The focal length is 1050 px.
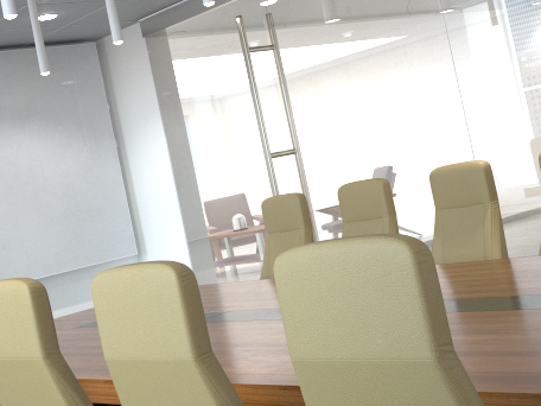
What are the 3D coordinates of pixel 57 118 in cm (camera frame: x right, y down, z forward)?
(-235, -93, 1148)

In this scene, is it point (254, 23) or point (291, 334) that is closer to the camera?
point (291, 334)

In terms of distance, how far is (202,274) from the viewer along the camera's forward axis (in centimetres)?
1134

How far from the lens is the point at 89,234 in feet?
38.0

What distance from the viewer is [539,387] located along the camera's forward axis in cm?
278

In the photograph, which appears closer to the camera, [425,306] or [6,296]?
[425,306]

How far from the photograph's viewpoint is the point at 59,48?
1160 cm

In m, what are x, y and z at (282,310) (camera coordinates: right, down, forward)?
(0.03, 0.25, 2.44)

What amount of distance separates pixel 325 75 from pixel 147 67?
9.04ft

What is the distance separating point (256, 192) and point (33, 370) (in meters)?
7.11

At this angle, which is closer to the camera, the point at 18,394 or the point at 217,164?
the point at 18,394

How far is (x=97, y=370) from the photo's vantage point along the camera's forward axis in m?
4.53

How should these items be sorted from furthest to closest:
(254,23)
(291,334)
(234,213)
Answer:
(234,213) → (254,23) → (291,334)

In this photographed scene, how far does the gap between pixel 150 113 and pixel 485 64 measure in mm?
4541

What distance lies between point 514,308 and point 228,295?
2.74 metres

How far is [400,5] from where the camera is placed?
8719mm

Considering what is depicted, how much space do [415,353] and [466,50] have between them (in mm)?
6463

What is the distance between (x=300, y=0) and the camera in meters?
9.55

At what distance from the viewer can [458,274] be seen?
528 cm

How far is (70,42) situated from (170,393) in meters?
9.51

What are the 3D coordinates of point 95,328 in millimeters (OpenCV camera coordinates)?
(-1022, 729, 6154)

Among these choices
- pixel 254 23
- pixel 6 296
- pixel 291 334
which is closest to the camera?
pixel 291 334

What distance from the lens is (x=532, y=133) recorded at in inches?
316
